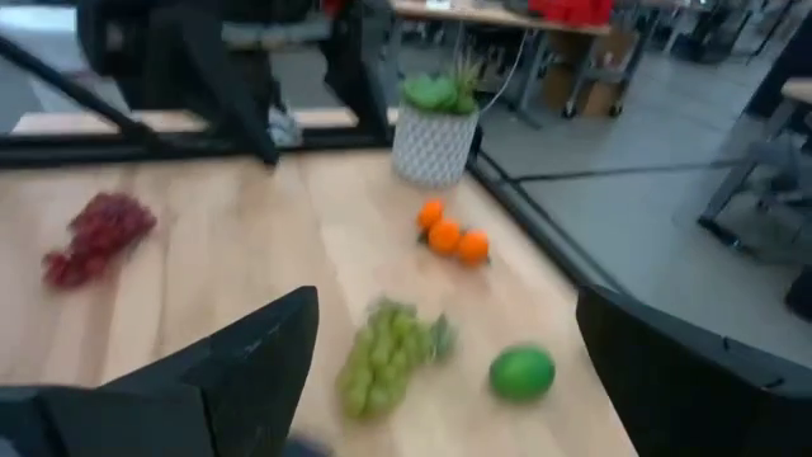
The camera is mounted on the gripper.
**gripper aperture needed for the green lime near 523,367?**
About 0.062 m.

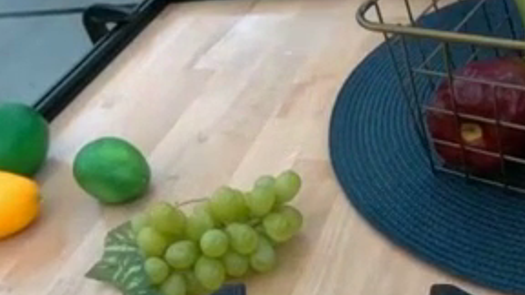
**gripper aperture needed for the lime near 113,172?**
About 0.058 m.

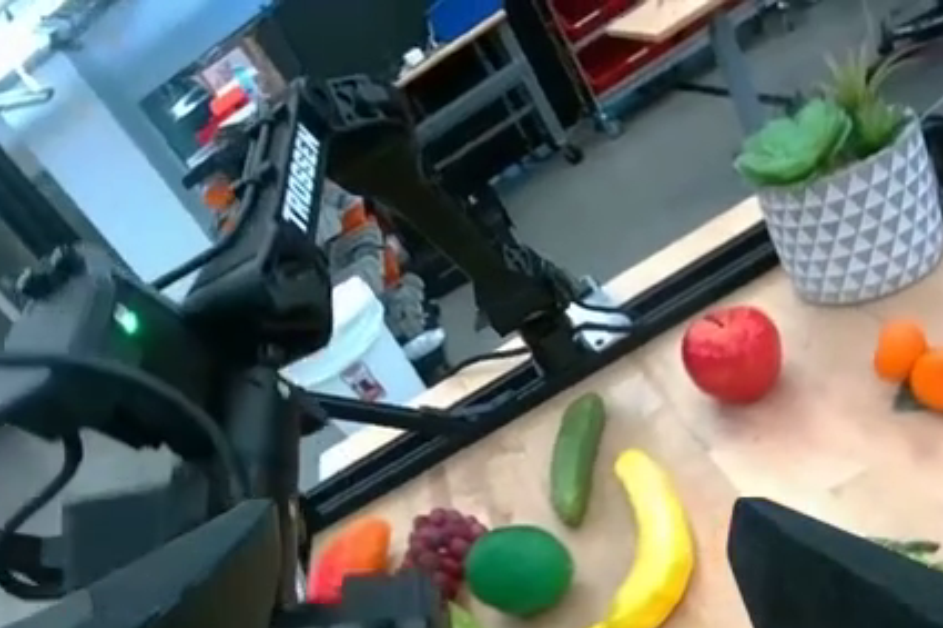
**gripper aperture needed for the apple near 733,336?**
About 0.076 m.

